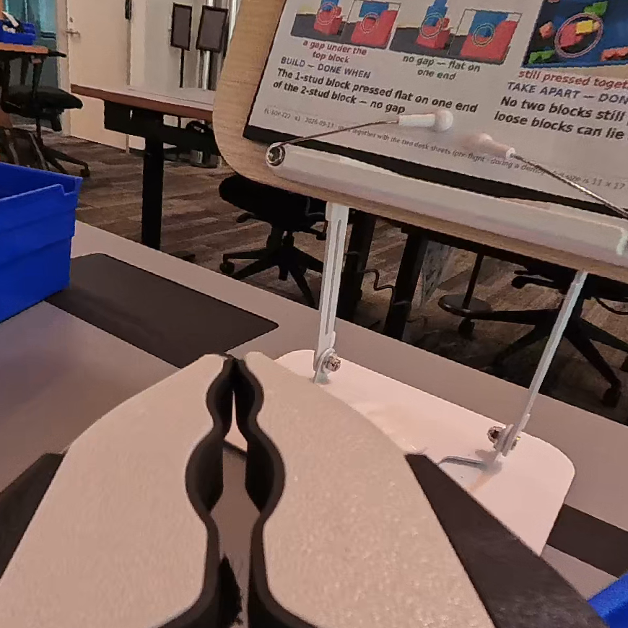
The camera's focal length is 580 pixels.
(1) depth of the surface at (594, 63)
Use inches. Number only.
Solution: 11.8
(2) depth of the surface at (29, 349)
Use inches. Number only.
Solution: 16.8
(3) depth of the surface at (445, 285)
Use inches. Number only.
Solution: 128.3
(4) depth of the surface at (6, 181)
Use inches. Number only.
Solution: 20.9
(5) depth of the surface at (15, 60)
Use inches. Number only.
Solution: 146.9
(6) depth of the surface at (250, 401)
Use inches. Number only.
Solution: 4.4
